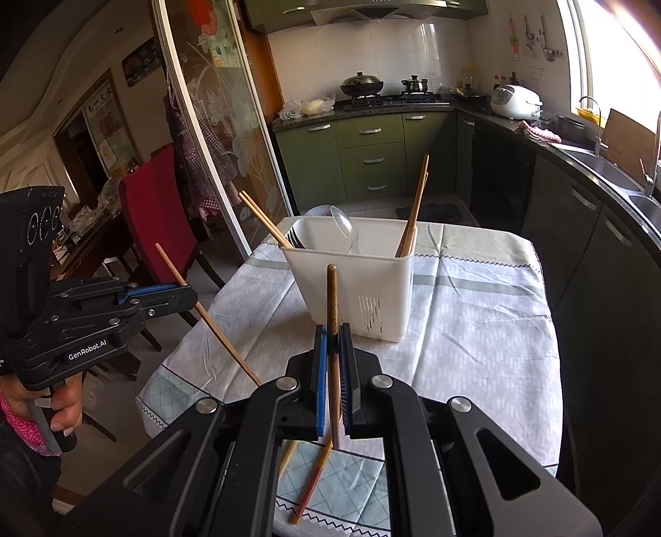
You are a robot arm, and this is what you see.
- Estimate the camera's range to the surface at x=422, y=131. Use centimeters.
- Somewhere near 145.7 cm.
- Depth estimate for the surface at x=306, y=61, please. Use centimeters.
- Close to 154.4 cm.
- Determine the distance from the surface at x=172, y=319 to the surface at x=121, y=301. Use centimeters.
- My estimate is 166.3 cm.
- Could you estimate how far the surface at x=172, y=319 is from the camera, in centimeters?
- The depth is 148.8 cm.
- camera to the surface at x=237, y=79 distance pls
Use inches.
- Looks like 41.7 in.
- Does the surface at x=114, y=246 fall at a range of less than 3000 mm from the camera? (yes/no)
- yes
